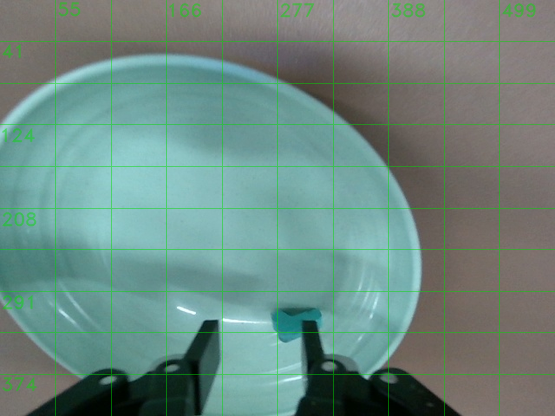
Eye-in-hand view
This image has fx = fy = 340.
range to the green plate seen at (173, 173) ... 15 centimeters.
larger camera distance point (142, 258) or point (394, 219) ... Point (142, 258).
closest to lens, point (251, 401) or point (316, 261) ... Point (316, 261).
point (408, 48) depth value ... 13 centimeters.
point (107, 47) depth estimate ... 14 centimeters.
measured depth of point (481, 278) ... 18 centimeters.
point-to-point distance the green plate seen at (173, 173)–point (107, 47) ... 6 centimeters.
